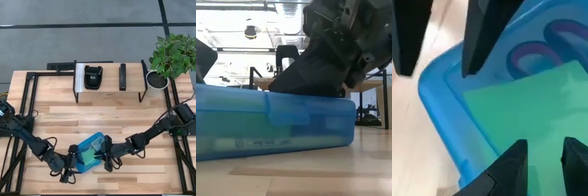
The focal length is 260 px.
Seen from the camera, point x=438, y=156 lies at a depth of 20 centimetres.
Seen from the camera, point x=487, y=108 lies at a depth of 15 centimetres.
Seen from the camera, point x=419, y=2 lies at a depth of 19 centimetres.
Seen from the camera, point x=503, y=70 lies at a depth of 17 centimetres.
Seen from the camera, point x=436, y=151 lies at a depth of 20 centimetres.
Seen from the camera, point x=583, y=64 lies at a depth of 17 centimetres.
